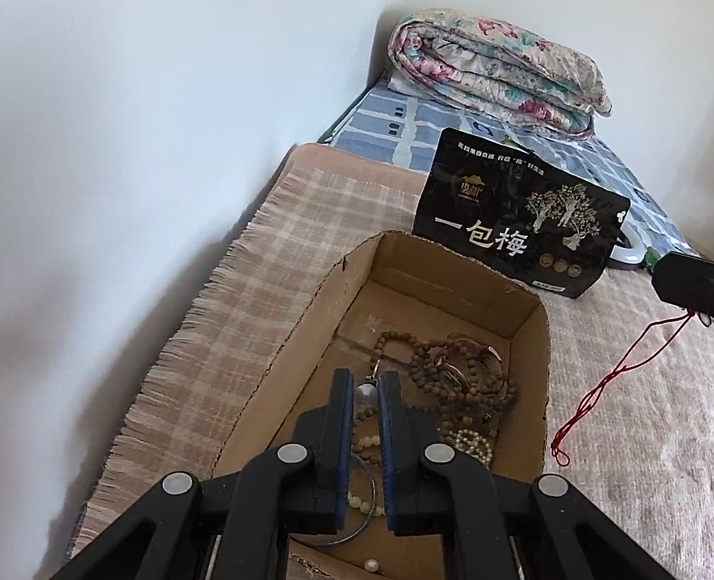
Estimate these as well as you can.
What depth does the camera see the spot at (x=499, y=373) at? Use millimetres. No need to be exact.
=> 289
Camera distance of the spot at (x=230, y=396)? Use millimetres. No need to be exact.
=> 255
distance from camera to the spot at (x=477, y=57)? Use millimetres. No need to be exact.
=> 910
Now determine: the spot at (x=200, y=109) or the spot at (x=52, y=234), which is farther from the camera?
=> spot at (x=200, y=109)
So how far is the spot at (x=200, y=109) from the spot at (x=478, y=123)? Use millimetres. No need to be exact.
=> 904
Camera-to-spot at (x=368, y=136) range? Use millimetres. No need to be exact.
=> 708
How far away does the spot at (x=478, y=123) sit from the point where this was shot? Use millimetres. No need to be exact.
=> 950
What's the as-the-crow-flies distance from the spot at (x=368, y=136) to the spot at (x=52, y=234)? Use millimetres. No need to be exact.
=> 654
